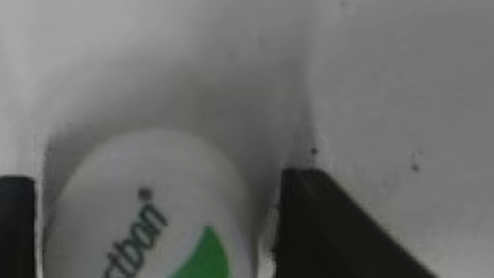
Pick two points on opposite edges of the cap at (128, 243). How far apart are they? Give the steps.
Actual size ≈ 2.9 cm
Edge pixels: (44, 243), (255, 243)
Size in the image = 255 - 44 = 211 px
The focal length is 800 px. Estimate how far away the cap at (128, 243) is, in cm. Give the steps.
Depth = focal length · actual size / size in the image = 800 · 2.9 / 211 = 11.0 cm
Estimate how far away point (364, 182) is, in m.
0.115
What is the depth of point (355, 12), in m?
0.107
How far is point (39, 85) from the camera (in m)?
0.116
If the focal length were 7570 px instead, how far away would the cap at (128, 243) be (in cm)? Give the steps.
Depth = focal length · actual size / size in the image = 7570 · 2.9 / 211 = 104.0 cm
